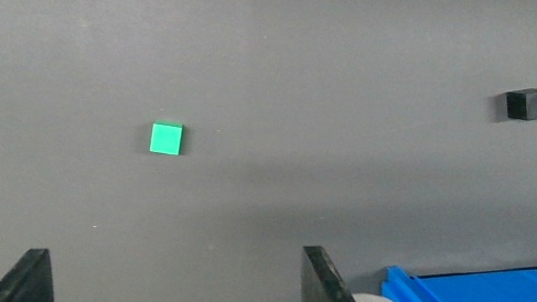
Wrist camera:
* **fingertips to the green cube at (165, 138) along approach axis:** 0.39m
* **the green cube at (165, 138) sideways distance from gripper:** Left 0.04m
